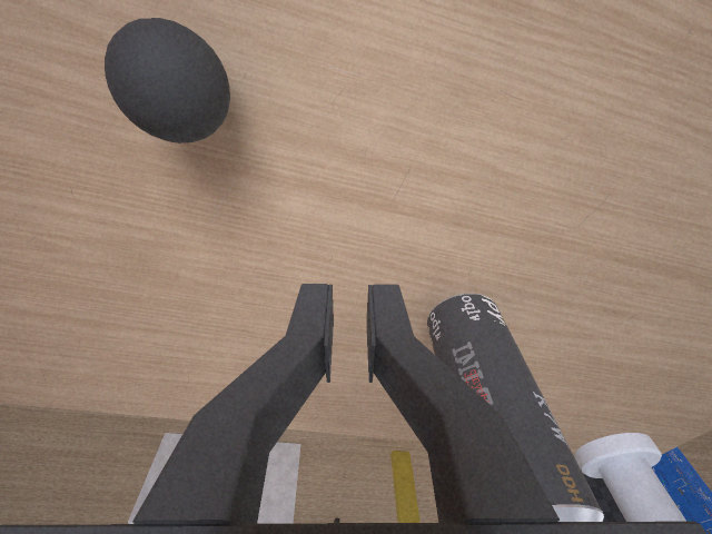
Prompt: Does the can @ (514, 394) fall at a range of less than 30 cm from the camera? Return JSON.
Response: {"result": true}

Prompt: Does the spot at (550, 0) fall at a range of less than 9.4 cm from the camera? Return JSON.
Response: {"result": false}

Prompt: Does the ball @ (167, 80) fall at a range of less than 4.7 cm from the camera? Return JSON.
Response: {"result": false}

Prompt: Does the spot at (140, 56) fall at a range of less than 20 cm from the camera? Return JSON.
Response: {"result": true}

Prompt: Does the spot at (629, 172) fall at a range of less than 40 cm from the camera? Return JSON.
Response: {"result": true}

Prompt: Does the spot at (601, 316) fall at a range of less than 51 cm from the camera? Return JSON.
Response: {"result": true}

